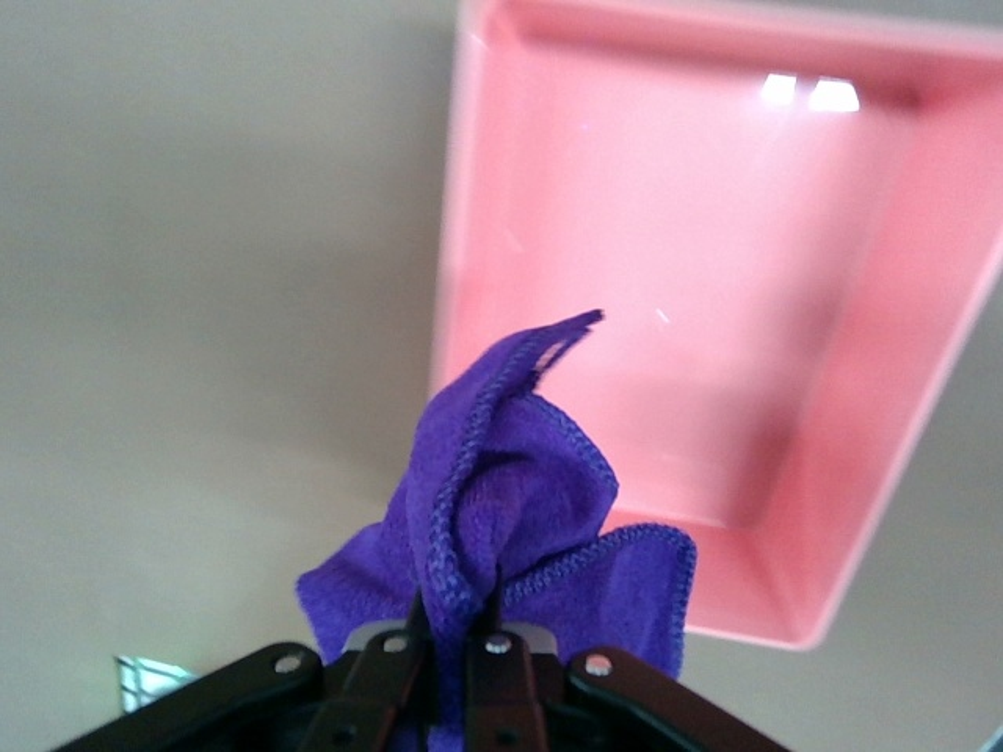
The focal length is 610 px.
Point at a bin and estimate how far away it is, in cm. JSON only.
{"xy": [688, 298], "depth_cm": 38.4}
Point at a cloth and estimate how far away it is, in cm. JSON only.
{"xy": [502, 500], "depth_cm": 15.4}
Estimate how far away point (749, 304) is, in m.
0.382
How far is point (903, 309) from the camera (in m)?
0.324
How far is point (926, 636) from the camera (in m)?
0.476
